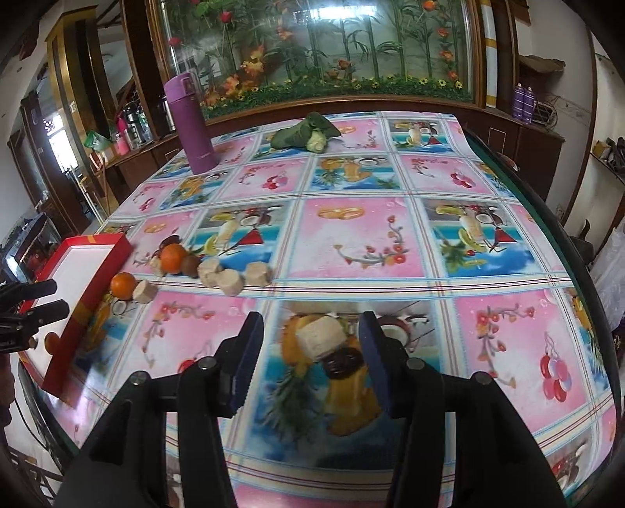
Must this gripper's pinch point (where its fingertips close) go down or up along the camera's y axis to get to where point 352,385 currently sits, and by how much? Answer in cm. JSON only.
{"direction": "down", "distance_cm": 4.7}

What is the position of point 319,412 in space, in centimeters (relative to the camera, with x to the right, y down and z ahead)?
(0.7, 9.8, 13.0)

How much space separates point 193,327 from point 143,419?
157 mm

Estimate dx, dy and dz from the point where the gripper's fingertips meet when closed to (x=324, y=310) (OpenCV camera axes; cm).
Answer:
(1.0, 0.5, 5.8)

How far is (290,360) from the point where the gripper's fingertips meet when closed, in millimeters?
51

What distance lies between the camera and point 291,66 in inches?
39.83

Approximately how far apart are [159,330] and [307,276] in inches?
6.02

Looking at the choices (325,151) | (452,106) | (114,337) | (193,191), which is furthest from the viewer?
(452,106)

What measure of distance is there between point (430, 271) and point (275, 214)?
0.624 feet

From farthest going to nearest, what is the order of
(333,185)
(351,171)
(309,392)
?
(351,171)
(333,185)
(309,392)

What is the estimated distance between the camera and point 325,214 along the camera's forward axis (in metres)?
0.276

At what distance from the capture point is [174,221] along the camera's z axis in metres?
0.329

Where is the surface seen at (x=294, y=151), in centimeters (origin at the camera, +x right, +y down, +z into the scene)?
(-3.1, -21.4, 45.3)

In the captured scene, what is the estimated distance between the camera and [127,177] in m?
1.353

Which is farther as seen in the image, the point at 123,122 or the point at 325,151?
the point at 123,122

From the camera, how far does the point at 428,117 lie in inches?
17.07

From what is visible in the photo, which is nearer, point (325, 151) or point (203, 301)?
point (203, 301)

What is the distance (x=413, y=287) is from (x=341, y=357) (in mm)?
89

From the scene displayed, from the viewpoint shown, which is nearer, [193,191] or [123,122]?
[193,191]

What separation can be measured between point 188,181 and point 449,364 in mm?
528

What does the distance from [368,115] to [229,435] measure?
598 millimetres

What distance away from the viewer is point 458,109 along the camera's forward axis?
90.5cm

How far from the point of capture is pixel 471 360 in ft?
0.434

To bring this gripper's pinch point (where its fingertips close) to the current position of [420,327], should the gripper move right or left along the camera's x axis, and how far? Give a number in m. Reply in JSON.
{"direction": "right", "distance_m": 0.082}

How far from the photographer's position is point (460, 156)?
0.366 m

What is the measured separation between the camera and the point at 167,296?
22.2 cm

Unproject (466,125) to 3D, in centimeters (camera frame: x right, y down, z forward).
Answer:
(85.0, -71.5, 94.9)
